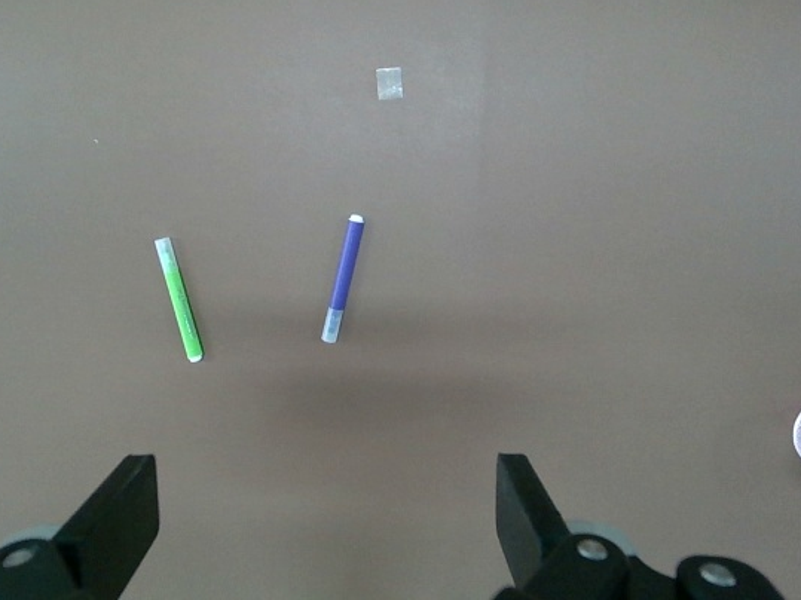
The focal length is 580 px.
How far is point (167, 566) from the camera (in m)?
0.638
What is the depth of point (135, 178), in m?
0.587
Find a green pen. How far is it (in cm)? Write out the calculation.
Pixel: (162, 244)
Endpoints: (162, 238), (197, 361)
Size in the image = √((197 − 162)² + (361 − 238)²) = 128 px
Real size ≈ 13.3 cm
Distance = focal length × real size ÷ size in the image = 580 × 13.3 ÷ 128 = 60.3 cm
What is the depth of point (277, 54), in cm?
56.4
